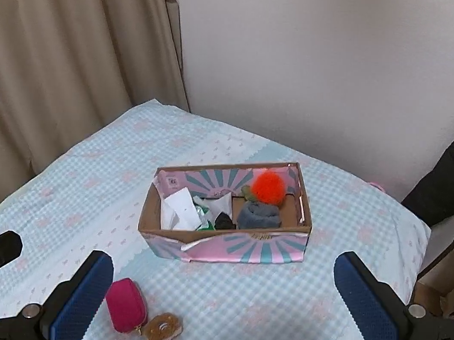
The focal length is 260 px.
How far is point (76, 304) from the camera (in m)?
0.075
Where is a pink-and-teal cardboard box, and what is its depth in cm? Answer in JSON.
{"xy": [290, 247], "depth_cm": 46.8}
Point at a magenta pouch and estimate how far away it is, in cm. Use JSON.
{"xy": [125, 305], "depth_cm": 43.2}
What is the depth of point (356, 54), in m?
0.557
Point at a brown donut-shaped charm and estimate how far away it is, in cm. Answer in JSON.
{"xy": [162, 329], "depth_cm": 39.2}
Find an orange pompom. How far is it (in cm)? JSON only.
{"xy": [267, 188], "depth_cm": 52.7}
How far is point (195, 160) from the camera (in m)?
0.752
